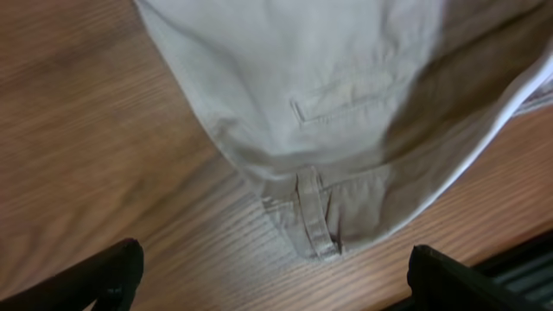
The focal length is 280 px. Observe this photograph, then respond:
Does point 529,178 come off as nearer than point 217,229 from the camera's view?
No

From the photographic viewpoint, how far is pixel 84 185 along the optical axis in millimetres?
188

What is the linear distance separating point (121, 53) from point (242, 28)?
0.075 metres

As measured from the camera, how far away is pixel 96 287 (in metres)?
0.072

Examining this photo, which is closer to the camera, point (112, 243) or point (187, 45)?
point (187, 45)

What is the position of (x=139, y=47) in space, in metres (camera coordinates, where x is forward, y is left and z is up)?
(0.169, 0.084, 0.067)

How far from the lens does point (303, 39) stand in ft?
0.588

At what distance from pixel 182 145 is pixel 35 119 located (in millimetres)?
90

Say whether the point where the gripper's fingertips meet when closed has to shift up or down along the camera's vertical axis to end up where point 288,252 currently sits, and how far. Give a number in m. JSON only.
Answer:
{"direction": "down", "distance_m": 0.043}

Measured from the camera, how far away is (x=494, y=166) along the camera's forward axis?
22.7cm

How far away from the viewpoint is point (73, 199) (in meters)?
0.189

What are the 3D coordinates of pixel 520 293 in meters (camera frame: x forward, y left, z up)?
(0.258, -0.225, -0.127)

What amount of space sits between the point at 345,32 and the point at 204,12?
0.089 meters

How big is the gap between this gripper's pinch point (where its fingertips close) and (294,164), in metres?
0.111

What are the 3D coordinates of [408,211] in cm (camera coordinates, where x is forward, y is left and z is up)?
(20.2, -9.4, -3.9)

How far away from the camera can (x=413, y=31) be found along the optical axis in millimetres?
186

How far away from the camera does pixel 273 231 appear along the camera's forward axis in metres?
0.217

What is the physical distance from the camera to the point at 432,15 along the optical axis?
0.184 metres

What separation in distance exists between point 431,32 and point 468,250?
0.192 m

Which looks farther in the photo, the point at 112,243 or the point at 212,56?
the point at 112,243

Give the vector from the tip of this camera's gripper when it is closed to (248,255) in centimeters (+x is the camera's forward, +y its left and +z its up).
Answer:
(12.4, 2.2, -4.4)

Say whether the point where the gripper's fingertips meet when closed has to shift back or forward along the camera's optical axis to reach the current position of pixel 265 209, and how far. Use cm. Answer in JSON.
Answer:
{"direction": "forward", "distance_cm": 11.4}

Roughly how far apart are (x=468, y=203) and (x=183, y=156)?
0.763ft

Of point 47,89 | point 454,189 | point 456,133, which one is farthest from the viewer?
point 454,189

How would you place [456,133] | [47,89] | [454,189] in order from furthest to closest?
1. [454,189]
2. [456,133]
3. [47,89]

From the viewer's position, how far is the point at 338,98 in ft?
0.631

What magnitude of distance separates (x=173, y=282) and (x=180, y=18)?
0.189m
